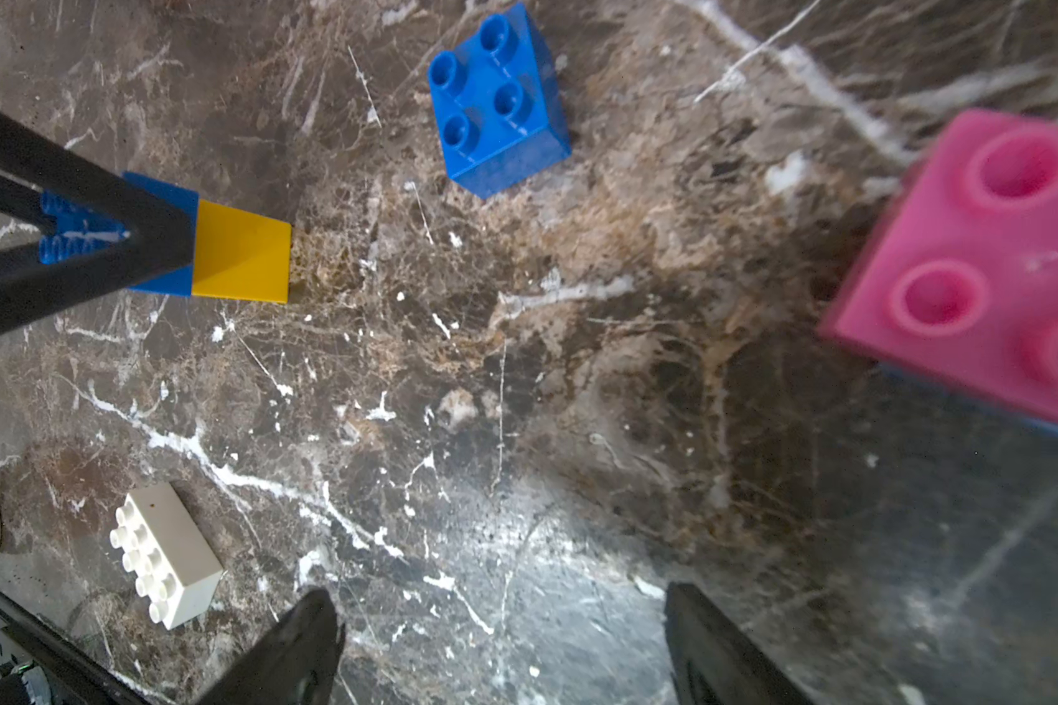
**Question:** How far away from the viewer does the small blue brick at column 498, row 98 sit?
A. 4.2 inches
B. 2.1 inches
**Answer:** A

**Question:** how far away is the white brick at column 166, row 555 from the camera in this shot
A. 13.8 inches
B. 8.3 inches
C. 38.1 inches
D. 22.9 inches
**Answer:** B

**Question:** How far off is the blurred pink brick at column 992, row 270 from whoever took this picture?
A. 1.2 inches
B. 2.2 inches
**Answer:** B

